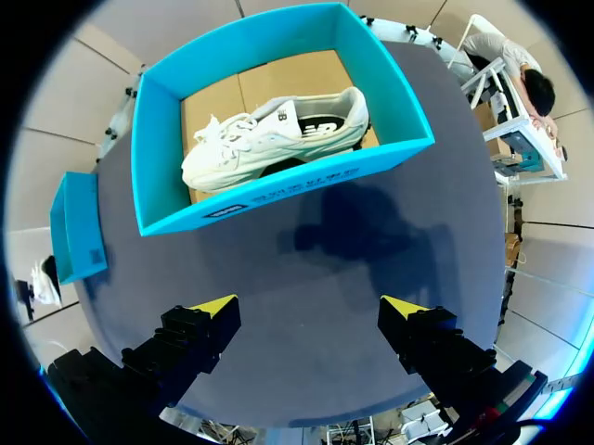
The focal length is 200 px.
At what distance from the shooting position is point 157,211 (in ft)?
0.711

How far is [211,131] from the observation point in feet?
0.706

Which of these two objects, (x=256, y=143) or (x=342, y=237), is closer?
(x=256, y=143)

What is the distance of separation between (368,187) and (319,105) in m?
0.154

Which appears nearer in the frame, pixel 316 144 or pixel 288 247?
pixel 316 144

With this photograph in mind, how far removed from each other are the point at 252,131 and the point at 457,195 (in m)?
0.381

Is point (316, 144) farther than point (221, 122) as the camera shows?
No

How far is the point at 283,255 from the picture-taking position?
32.1 centimetres

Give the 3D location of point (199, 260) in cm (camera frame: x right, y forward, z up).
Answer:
(-20.9, 32.4, -6.0)

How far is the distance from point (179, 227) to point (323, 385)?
0.436m

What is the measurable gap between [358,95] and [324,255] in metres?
0.243

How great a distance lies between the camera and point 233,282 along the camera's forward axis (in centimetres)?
32.6

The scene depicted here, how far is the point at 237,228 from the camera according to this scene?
0.319 m

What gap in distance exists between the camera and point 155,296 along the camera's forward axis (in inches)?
13.15

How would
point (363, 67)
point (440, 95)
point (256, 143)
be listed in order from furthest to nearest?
point (440, 95) → point (363, 67) → point (256, 143)

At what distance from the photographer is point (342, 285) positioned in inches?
12.71

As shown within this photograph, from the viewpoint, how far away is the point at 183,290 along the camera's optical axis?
1.083 ft

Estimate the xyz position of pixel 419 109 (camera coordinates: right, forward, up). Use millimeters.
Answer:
(126, 169, 137)

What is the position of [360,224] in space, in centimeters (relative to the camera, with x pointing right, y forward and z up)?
(8.4, 31.5, 0.6)

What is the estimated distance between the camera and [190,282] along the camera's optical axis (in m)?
0.328

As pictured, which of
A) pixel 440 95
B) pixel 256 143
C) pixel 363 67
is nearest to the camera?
pixel 256 143

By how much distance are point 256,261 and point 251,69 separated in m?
0.391

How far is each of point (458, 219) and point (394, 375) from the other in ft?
1.275
